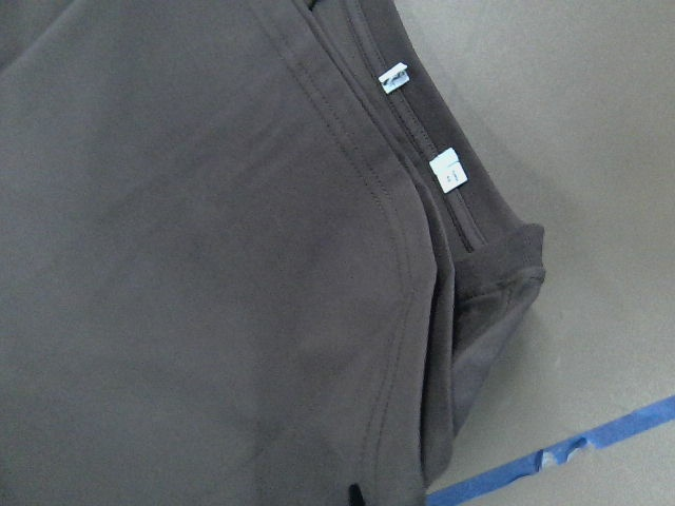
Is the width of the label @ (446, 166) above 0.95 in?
no
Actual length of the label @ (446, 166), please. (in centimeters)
1.7 cm
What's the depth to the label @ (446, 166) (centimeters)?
22.9 cm
